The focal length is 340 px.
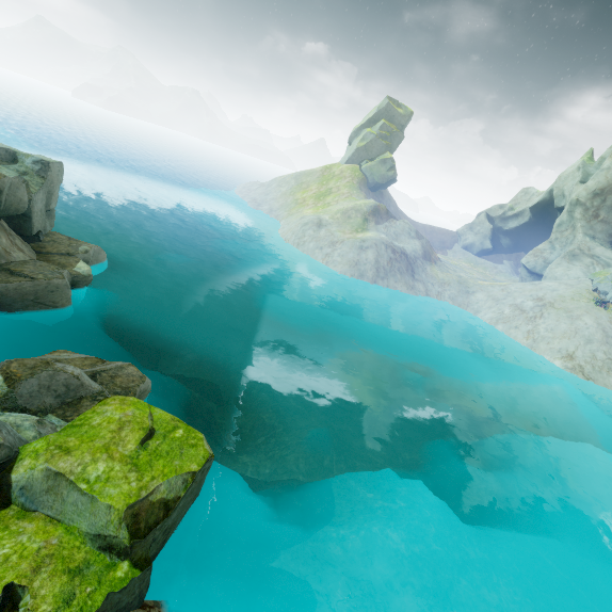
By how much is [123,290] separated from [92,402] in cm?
2400

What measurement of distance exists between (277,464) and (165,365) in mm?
14029

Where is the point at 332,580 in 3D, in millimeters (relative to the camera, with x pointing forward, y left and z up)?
(10562, -811, -8371)

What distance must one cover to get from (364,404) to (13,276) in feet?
82.5

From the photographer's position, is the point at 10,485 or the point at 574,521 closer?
the point at 10,485

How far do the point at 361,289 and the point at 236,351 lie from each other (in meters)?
15.9

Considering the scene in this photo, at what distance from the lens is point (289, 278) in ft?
131

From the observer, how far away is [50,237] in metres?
21.8

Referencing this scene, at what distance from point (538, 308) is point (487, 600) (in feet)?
118

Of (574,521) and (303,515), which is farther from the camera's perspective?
(574,521)

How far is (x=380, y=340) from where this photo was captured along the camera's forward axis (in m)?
34.5

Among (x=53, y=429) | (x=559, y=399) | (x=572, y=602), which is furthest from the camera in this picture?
(x=559, y=399)

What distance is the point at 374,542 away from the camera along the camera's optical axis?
38.7 ft

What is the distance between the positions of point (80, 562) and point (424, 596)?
9.67m

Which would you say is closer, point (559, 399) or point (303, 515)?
point (303, 515)

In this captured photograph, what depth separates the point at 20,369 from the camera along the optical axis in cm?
1043

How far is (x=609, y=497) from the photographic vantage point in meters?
18.5

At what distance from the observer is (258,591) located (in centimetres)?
975

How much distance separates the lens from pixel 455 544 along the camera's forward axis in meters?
12.4

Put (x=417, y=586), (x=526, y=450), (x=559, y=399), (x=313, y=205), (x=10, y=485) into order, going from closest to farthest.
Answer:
(x=10, y=485), (x=417, y=586), (x=526, y=450), (x=559, y=399), (x=313, y=205)

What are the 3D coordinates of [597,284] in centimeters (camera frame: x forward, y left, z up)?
(3972, -3478, 263)

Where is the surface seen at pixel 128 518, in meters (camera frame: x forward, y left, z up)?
(7.14, 3.61, -4.33)

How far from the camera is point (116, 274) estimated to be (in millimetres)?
39420
